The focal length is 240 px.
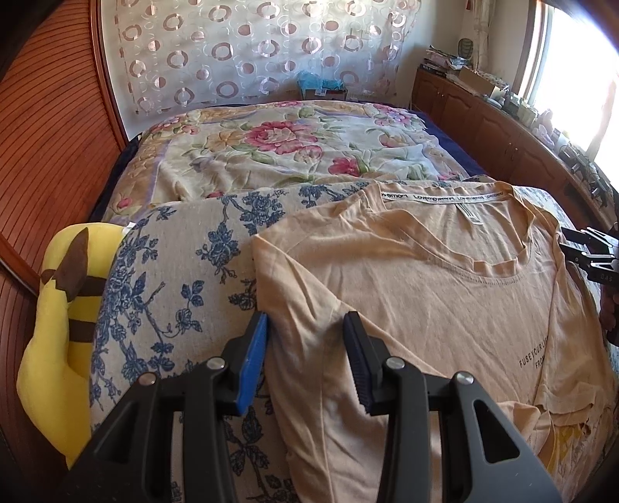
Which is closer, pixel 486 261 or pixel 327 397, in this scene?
pixel 327 397

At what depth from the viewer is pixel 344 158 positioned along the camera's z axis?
71.1cm

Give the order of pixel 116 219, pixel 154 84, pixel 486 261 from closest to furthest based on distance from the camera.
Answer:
pixel 486 261 < pixel 116 219 < pixel 154 84

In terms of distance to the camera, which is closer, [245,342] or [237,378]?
[237,378]

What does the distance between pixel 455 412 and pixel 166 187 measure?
2.307 feet

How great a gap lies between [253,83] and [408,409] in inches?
74.11

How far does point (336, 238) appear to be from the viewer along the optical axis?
0.154 m

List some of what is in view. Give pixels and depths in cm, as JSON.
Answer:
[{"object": "T-shirt", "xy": [445, 294], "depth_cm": 13.9}, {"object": "blue-flowered cover", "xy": [174, 263], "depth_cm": 14.7}]

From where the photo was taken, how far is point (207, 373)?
6.8 centimetres

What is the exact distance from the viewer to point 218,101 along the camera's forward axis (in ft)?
4.550

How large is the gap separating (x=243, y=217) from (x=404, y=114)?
4.160ft

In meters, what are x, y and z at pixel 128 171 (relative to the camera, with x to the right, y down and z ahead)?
(-0.606, -0.292, 0.601)

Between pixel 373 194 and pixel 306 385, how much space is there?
14.8 cm

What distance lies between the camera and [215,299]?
0.135 meters

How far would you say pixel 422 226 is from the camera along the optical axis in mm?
156

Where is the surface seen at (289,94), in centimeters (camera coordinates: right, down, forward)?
(-13.1, -121.8, 148.8)

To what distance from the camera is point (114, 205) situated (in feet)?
1.592

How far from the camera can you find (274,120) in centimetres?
87.1
